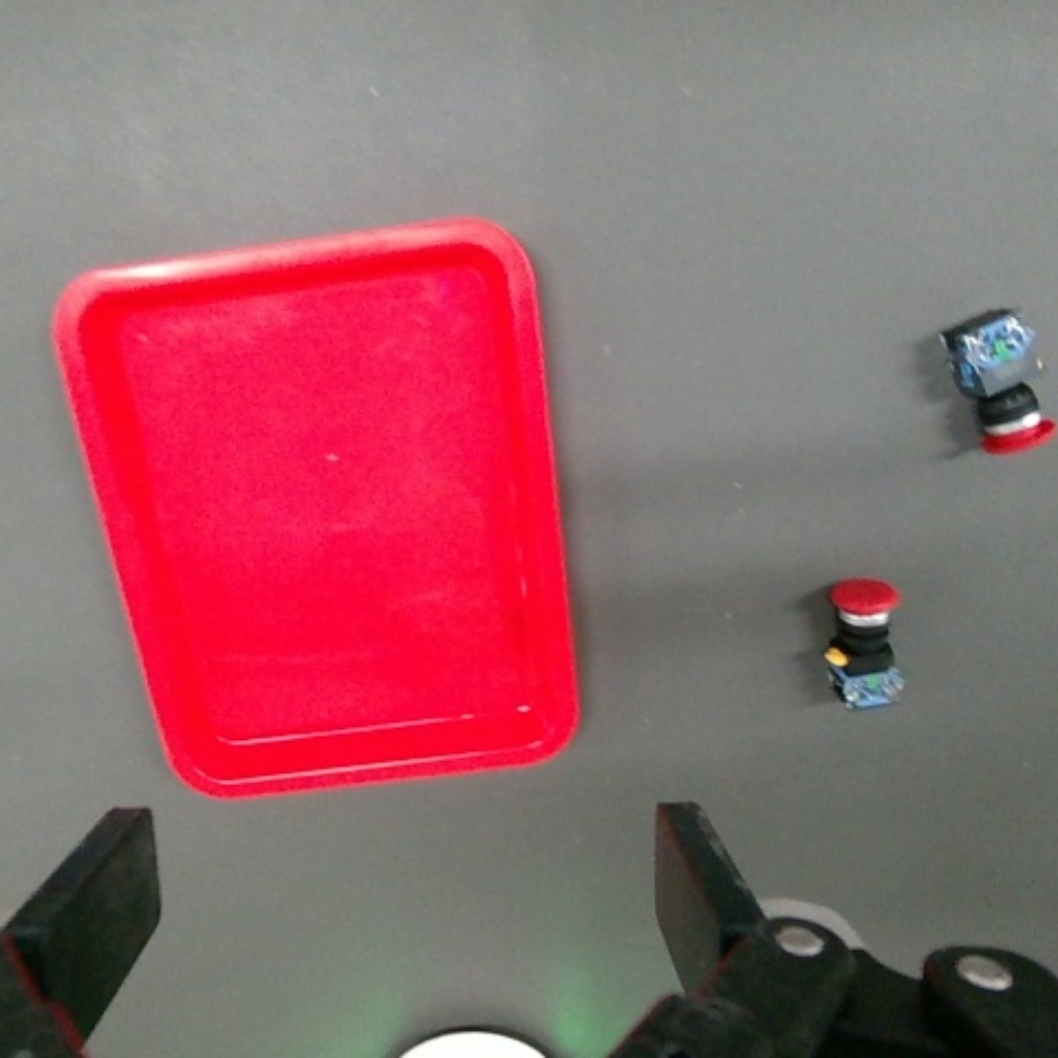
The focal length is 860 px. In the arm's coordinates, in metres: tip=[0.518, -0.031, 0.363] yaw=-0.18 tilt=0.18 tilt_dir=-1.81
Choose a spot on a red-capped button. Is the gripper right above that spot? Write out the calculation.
Red-capped button: pixel (856, 596)
Where the gripper would land: (451, 478)
Error right in the picture ≈ 0.247 m
Error up in the picture ≈ -0.075 m
Picture right, in the arm's axes = (cos(yaw), sin(yaw)) = (cos(-0.18), sin(-0.18)) = (0.984, -0.179)
Picture up, in the arm's axes = (-sin(yaw), cos(yaw)) = (0.179, 0.984)
Move = error right × picture right + error up × picture up = 0.247 × (0.984, -0.179) + (-0.075) × (0.179, 0.984) = (0.230, -0.118) m
Target = tip + move = (0.518, -0.031) + (0.230, -0.118) = (0.748, -0.149) m
Distance to move = √(0.230² + (-0.118)²) = 0.259 m
Lined up (within 0.02 m)? 0.259 ≥ 0.02, so no
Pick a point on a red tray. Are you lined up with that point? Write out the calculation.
Red tray: pixel (311, 417)
Where the gripper would land: (451, 478)
Error right in the picture ≈ -0.082 m
Error up in the picture ≈ 0.039 m
Picture right, in the arm's axes = (cos(yaw), sin(yaw)) = (cos(-0.18), sin(-0.18)) = (0.984, -0.179)
Picture up, in the arm's axes = (-sin(yaw), cos(yaw)) = (0.179, 0.984)
Move = error right × picture right + error up × picture up = -0.082 × (0.984, -0.179) + 0.039 × (0.179, 0.984) = (-0.074, 0.053) m
Target = tip + move = (0.518, -0.031) + (-0.074, 0.053) = (0.444, 0.022) m
Distance to move = √((-0.074)² + 0.053²) = 0.091 m
Lined up (within 0.02 m)? 0.091 ≥ 0.02, so no
